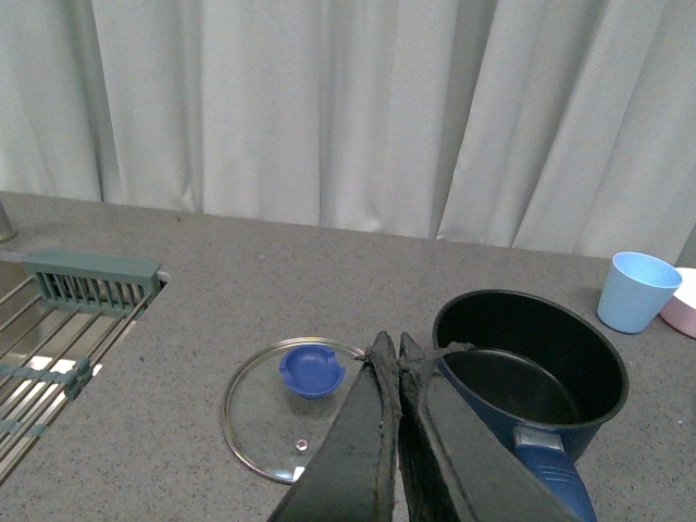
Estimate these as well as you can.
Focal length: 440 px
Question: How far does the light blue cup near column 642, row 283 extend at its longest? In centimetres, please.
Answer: The overall length of the light blue cup near column 642, row 283 works out to 10.1 centimetres.

